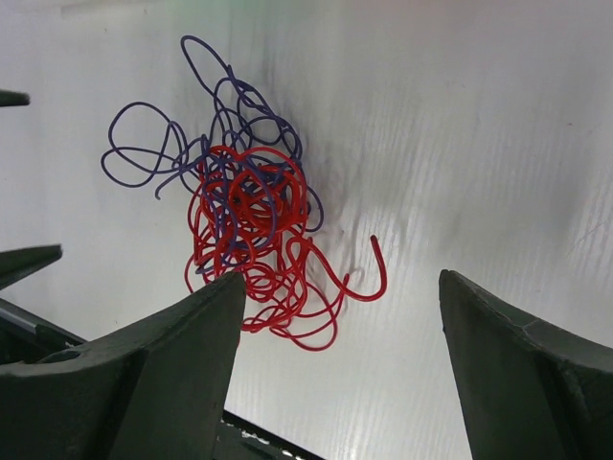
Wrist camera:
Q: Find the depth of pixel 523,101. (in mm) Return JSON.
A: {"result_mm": 185}
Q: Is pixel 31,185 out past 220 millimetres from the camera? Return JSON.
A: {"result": true}
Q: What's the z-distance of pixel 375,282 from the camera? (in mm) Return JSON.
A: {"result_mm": 240}
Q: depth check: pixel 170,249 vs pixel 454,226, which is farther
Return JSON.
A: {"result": "pixel 170,249"}
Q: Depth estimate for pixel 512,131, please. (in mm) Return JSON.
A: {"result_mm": 189}
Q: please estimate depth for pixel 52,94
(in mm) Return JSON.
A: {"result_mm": 362}
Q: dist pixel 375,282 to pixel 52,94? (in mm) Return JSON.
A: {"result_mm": 313}
